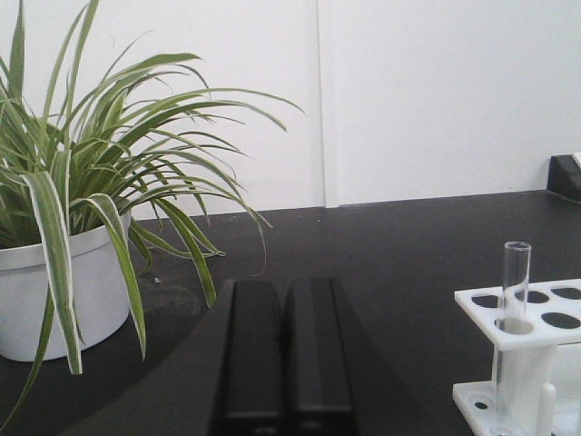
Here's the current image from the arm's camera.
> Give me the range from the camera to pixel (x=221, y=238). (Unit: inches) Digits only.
29.3
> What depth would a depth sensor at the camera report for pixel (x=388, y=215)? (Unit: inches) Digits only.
31.6
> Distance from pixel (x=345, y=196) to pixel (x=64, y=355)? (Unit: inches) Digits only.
22.5
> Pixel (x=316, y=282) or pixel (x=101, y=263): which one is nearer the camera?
pixel (x=316, y=282)
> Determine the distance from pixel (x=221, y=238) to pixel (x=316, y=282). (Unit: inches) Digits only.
25.3
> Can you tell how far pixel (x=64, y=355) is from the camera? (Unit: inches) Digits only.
17.7
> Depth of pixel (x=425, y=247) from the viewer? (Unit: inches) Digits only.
25.9
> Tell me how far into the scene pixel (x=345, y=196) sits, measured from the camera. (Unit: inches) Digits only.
34.6
